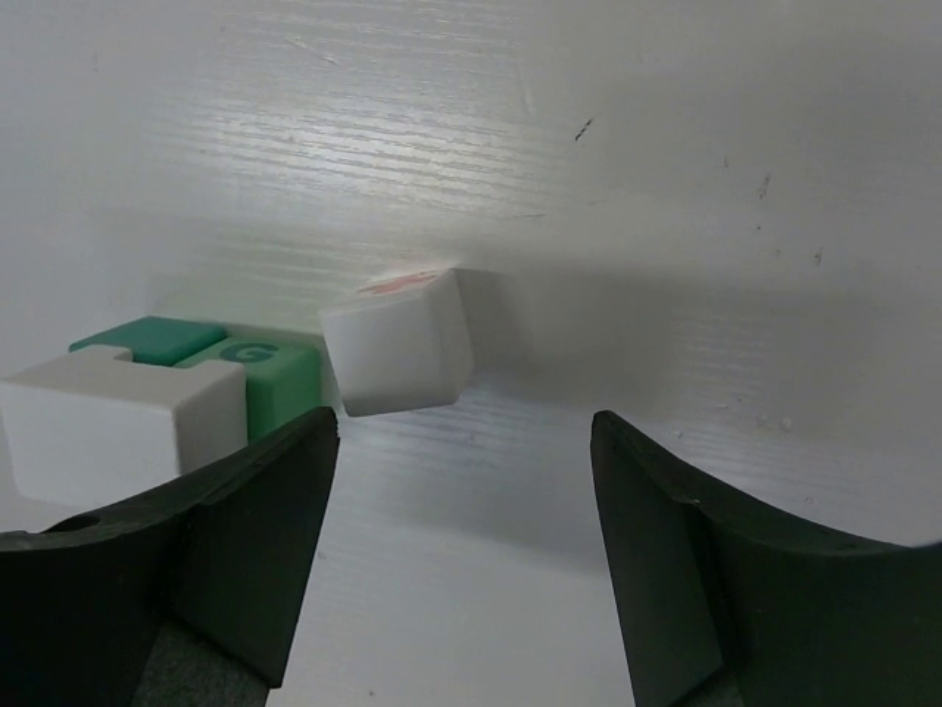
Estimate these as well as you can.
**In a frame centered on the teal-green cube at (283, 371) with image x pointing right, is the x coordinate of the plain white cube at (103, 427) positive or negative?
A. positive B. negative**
B. negative

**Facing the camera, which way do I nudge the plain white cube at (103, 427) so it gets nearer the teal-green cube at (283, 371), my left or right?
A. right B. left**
B. left

